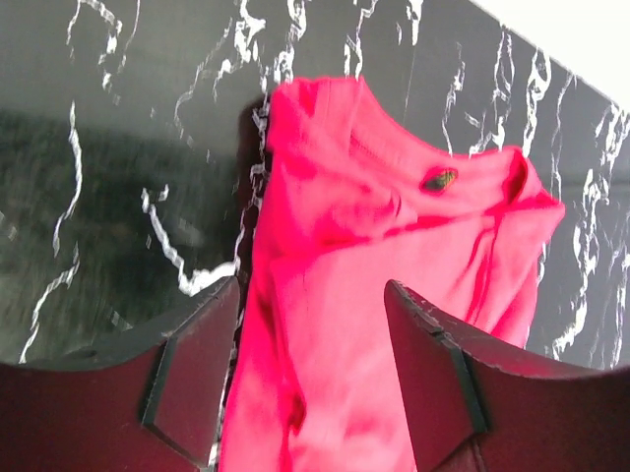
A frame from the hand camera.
In this photo, of the point at [411, 324] and the point at [120, 326], the one closer to the camera is the point at [411, 324].
From where the picture was taken, the point at [184, 367] is about 90 millimeters away.
The point at [210, 150] lies at a distance from the point at [411, 324] of about 109 millimeters.
The point at [109, 304] is at a depth of 149 millimeters.
Of the point at [210, 150] and the point at [404, 183], nearest the camera position is the point at [210, 150].
As the crow flies, the point at [120, 326] to the point at [184, 367] is 78 millimeters.
The depth at the point at [102, 100] is 141 millimeters.
The vector from the point at [404, 183] to the point at [109, 304] has a length of 156 millimeters.
